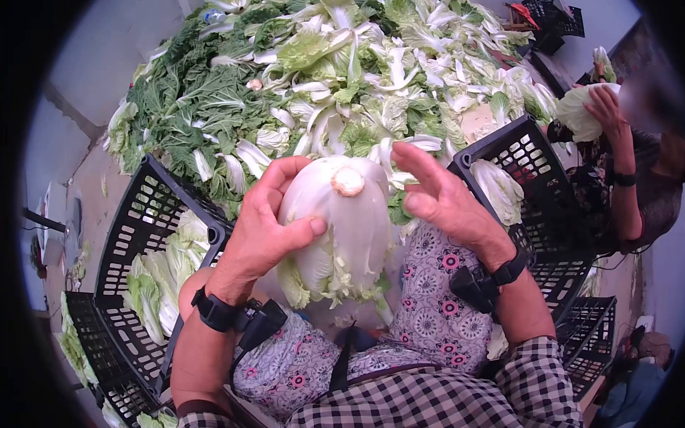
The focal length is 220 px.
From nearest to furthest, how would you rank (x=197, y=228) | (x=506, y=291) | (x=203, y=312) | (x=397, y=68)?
(x=203, y=312) < (x=506, y=291) < (x=197, y=228) < (x=397, y=68)

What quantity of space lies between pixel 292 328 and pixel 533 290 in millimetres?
336

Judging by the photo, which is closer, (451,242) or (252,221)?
(252,221)

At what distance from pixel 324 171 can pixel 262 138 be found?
0.450 metres

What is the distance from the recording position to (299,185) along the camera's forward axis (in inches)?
7.52

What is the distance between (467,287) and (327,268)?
0.527 feet

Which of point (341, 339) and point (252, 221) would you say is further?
point (341, 339)

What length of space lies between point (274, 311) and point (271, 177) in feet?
0.451

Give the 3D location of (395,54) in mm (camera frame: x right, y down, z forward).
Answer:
(161, -527, 579)

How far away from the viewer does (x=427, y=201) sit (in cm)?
20.3

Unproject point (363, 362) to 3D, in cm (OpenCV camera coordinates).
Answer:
(2.7, 22.3, 28.1)

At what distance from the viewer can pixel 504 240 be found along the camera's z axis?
0.197 metres

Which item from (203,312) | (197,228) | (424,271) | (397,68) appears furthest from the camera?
(397,68)

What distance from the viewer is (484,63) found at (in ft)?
2.456

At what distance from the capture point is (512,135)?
465mm

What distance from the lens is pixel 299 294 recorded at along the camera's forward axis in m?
0.277

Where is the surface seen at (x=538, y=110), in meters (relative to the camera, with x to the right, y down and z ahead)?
(0.865, -0.481, 0.629)

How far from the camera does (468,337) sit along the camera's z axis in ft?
0.787

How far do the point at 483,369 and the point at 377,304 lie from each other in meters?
0.341

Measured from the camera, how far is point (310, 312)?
58.4 cm

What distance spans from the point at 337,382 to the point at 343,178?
0.274 metres

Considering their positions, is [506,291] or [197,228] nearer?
[506,291]

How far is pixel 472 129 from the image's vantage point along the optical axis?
683 mm
